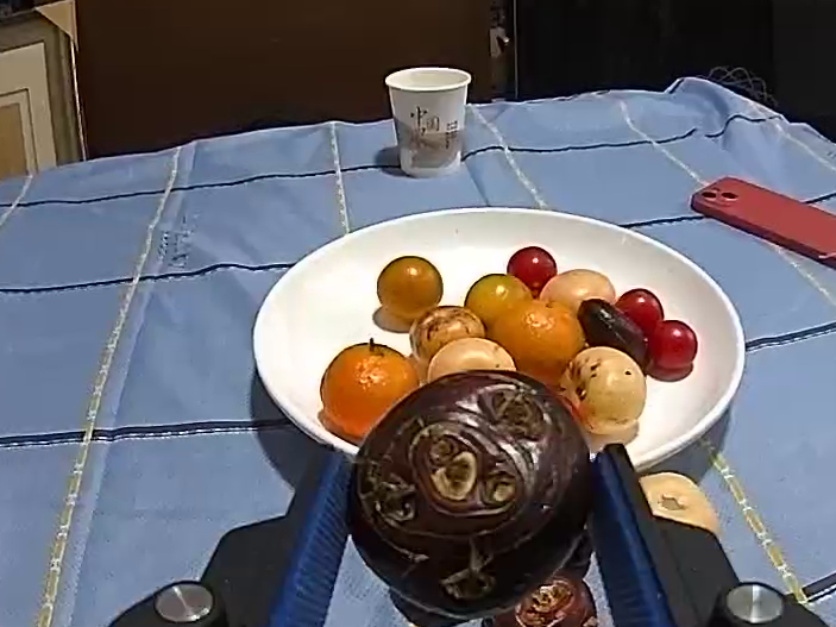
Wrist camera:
Would the dark brown fruit at pixel <473, 476> go between two walls 5.7 cm apart? Format: JSON Answer: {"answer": true}
In the actual world, the dark brown fruit at pixel <473, 476> is how far from the white plate at pixel <321, 309>? (Unit: cm) Format: JSON Answer: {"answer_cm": 31.8}
Of the white plate and the dark brown fruit at pixel <473, 476>, which one is farther from the camera? Format: JSON Answer: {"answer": "white plate"}
